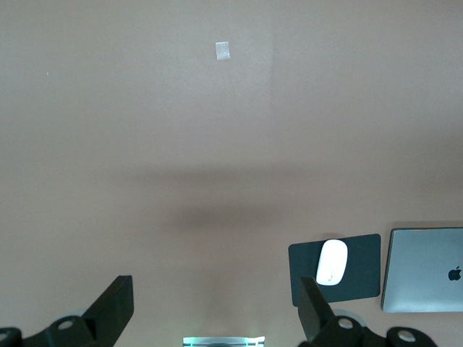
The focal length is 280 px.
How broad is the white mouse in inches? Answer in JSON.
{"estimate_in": 2.4}

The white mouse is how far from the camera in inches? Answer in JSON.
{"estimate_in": 24.0}

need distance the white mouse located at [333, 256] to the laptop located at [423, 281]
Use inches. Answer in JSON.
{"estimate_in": 9.0}

